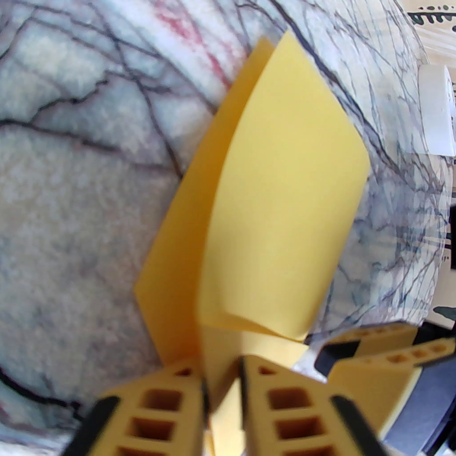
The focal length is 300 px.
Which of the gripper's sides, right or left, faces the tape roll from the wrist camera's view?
right
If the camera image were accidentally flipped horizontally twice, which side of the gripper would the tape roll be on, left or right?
right
